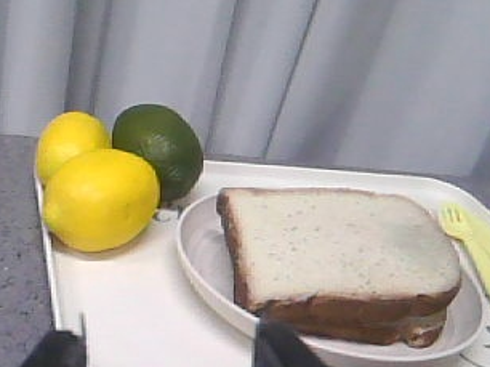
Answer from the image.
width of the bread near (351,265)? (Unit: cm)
~13.4 centimeters.
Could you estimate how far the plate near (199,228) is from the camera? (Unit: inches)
~21.4 inches.
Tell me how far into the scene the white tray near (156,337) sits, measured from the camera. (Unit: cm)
~44.2 centimeters.
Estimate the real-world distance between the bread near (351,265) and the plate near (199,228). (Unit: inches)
~4.8 inches.
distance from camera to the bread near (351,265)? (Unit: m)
~0.457 meters.
